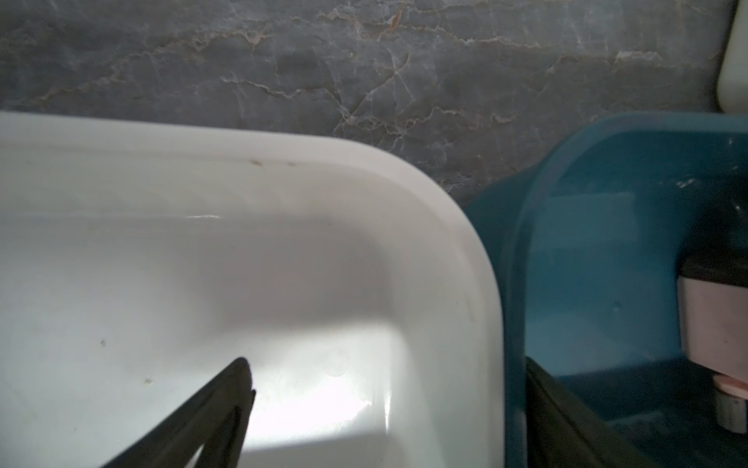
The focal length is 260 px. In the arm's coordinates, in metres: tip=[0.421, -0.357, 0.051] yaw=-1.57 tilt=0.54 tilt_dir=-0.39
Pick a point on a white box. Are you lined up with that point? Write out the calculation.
White box: pixel (445, 211)
Going straight down, the gripper lands at: (362, 339)
Offset right in the image ≈ 0.012 m
Offset up in the image ≈ 0.054 m
Image right, in the arm's axes = (cos(yaw), sin(yaw)) = (cos(-1.57), sin(-1.57)) = (0.001, -1.000)
Image up, in the arm's axes = (-sin(yaw), cos(yaw)) = (1.000, 0.001)
Move = offset right * image right + offset up * image up = 0.012 * (0.001, -1.000) + 0.054 * (1.000, 0.001) = (0.054, -0.012) m
New position = tip + move = (0.421, -0.357) + (0.054, -0.012) = (0.475, -0.369) m
Length of the move = sqrt(0.054^2 + (-0.012)^2) = 0.055 m
Lined up (within 0.02 m)? 0.055 >= 0.02, so no
